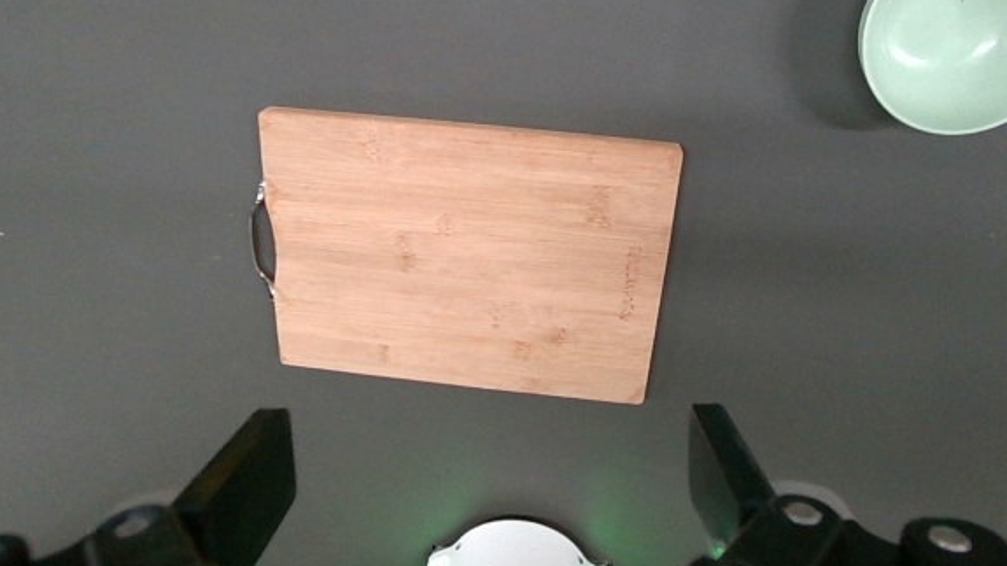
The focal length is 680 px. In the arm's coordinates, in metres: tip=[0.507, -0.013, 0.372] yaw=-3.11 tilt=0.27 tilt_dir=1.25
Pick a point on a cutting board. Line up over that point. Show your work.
Cutting board: at (450, 254)
Where the gripper would land: (568, 106)
Offset right in the image ≈ -0.098 m
Offset up in the image ≈ -0.123 m
Image right, in the arm's axes = (cos(yaw), sin(yaw)) = (cos(-3.11), sin(-3.11)) = (-1.000, -0.032)
Image up, in the arm's axes = (-sin(yaw), cos(yaw)) = (0.032, -1.000)
Move = offset right × image right + offset up × image up = -0.098 × (-1.000, -0.032) + (-0.123) × (0.032, -1.000) = (0.094, 0.126) m
New position = tip + move = (0.507, -0.013) + (0.094, 0.126) = (0.601, 0.113) m
Length of the move = √(0.094² + 0.126²) = 0.157 m
Lined up to begin with (within 0.02 m)? 0.157 ≥ 0.02, so no
